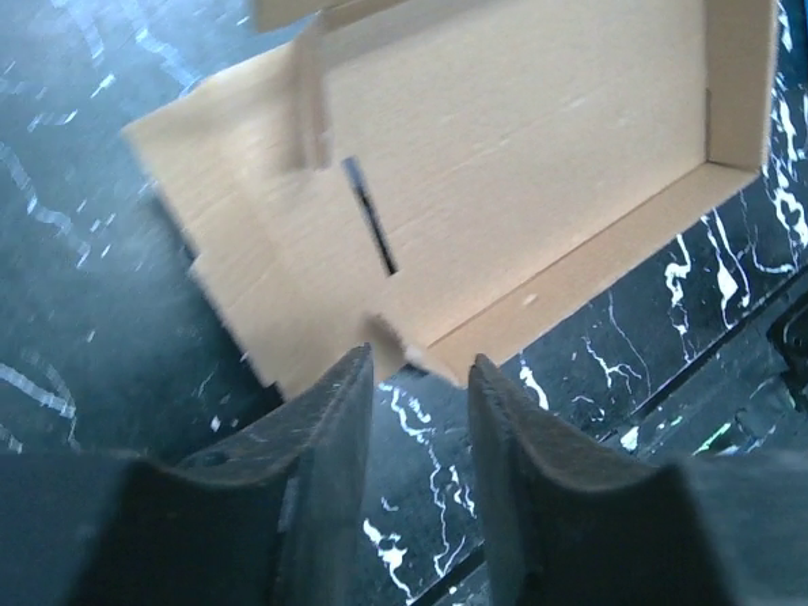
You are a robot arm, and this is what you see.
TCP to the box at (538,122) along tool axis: 0.118 m.
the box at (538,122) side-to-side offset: Right: 0.048 m.
